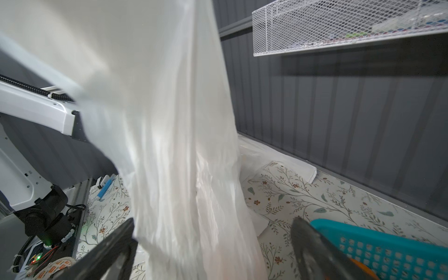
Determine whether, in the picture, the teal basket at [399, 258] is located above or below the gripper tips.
below
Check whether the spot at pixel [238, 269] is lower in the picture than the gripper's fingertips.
yes
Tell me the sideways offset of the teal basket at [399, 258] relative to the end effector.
right by 0.26 meters
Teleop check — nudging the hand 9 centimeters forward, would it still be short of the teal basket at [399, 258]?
no
